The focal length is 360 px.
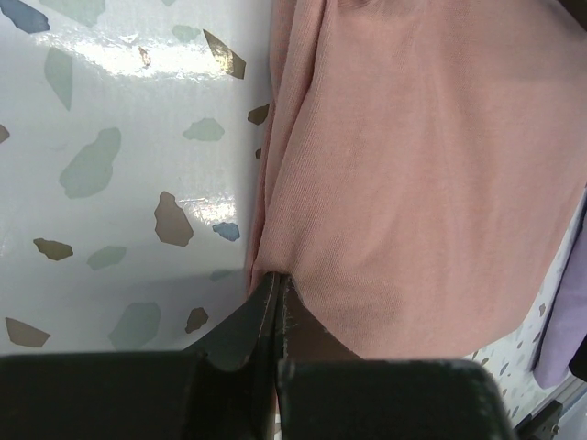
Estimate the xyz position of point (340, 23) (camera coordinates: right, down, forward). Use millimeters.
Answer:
(14, -68, 121)

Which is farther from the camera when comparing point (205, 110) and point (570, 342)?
point (570, 342)

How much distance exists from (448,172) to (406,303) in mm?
69

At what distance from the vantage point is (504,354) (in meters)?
0.34

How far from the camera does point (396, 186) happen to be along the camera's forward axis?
156 millimetres

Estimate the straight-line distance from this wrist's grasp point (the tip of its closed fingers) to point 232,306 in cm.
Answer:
2.2

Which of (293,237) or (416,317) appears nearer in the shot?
(293,237)

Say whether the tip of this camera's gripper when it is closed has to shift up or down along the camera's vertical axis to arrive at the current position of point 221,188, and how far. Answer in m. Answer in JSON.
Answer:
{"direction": "up", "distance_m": 0.037}

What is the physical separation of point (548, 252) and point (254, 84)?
0.801 feet

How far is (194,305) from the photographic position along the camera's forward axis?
0.14 metres

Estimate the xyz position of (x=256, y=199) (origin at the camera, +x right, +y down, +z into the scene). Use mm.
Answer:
(-17, -9, 140)

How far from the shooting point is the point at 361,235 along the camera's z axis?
0.499 feet

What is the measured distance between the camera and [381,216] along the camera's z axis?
156 mm

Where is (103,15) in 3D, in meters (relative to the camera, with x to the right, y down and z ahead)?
(-0.054, -0.057, 0.098)

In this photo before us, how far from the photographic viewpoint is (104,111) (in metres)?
0.10

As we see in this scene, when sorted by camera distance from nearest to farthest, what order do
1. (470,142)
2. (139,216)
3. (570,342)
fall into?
(139,216), (470,142), (570,342)

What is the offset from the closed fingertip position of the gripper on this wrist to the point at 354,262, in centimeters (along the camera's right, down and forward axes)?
(3.2, -0.7, 0.6)

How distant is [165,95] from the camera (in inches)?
4.41

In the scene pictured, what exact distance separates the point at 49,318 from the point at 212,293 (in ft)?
0.18

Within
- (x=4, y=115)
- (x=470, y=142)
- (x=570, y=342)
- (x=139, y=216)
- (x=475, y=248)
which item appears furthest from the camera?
(x=570, y=342)

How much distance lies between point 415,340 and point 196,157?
151 mm

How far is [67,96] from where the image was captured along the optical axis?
3.86 inches

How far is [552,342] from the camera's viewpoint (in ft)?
1.21

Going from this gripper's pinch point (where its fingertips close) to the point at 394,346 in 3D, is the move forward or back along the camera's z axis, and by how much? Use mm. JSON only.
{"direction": "forward", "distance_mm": 36}

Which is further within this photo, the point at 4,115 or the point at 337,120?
the point at 337,120

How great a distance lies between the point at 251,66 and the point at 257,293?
0.08 metres

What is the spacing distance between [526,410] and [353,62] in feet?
1.59
